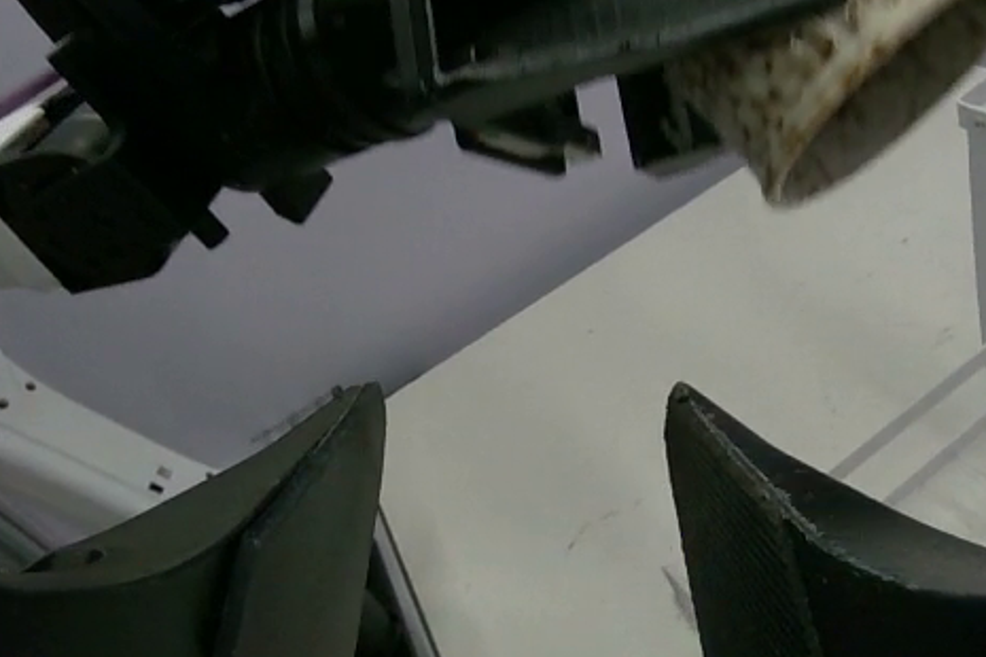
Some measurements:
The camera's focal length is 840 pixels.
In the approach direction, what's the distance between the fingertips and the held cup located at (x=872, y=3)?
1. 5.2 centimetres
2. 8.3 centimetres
1
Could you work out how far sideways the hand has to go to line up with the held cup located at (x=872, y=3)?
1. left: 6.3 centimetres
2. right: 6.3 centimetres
2
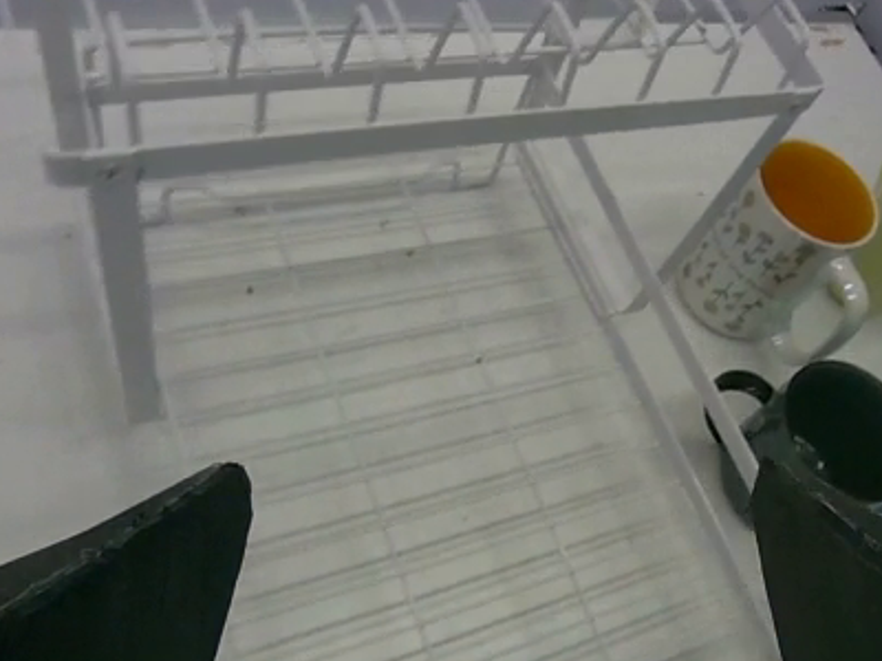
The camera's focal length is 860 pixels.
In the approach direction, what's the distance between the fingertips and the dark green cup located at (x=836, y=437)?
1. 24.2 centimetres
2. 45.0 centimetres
1
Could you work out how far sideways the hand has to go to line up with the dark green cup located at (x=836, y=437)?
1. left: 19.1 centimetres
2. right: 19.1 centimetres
2
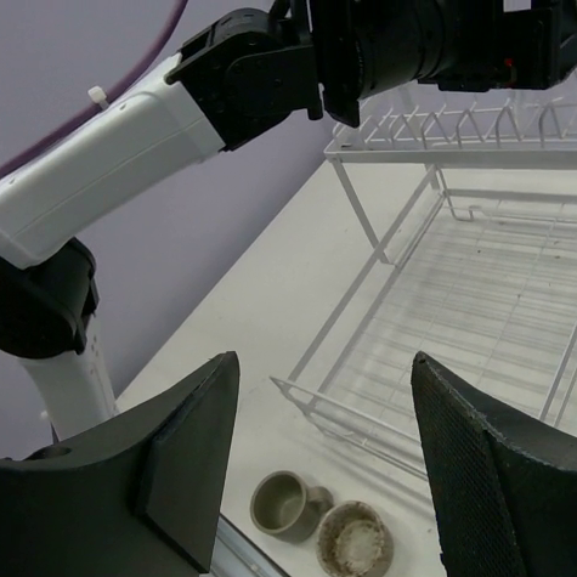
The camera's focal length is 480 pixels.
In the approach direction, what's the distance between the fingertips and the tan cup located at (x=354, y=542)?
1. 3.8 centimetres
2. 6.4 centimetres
1
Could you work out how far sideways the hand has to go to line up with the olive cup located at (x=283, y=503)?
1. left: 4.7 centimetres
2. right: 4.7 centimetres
1
